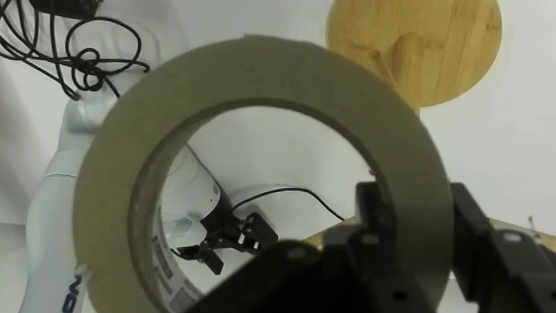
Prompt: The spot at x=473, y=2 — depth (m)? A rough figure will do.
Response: 0.43 m

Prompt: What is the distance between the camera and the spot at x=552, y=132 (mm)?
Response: 530 mm

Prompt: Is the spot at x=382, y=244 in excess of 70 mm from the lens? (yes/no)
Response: yes

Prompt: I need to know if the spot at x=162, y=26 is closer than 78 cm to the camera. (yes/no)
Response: yes

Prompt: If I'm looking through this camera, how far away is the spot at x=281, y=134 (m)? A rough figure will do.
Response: 0.64 m

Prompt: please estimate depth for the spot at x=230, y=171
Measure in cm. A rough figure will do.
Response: 72 cm

